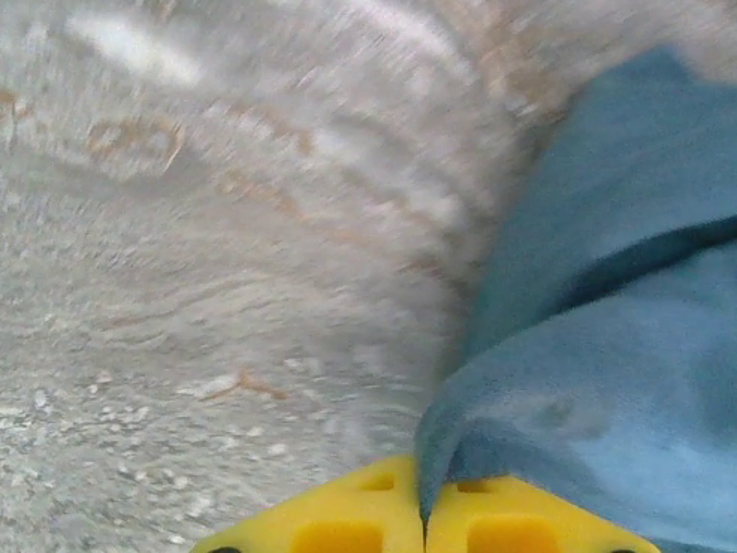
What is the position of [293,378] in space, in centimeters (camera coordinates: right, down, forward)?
(-2.0, 2.8, 16.1)

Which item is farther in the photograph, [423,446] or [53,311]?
[53,311]

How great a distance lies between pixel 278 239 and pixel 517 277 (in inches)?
2.59

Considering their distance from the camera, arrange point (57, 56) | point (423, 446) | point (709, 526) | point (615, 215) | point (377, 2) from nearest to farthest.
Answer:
point (423, 446) → point (709, 526) → point (615, 215) → point (57, 56) → point (377, 2)

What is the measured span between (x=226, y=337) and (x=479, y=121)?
0.105m

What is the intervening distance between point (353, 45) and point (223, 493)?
0.132m

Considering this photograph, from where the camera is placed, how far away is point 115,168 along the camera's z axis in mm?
153

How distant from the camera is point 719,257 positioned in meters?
0.121

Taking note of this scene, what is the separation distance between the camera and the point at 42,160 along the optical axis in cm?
14.7

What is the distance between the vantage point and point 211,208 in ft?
0.522

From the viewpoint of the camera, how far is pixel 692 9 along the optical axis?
232mm

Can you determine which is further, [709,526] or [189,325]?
[189,325]

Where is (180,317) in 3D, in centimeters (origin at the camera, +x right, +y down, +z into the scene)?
(-4.8, 1.0, 15.4)

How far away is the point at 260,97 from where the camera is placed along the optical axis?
6.58 inches

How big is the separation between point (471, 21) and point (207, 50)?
8.8cm

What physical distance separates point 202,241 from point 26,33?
0.215 ft

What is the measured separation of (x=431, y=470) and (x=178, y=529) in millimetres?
92

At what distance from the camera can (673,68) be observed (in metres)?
0.212

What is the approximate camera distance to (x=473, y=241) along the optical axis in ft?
0.605

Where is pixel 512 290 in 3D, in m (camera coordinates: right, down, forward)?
(0.036, 0.004, 0.147)

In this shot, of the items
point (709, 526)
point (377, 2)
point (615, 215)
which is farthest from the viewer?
point (377, 2)

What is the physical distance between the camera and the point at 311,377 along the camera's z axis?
6.41 inches

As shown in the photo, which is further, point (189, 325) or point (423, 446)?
point (189, 325)
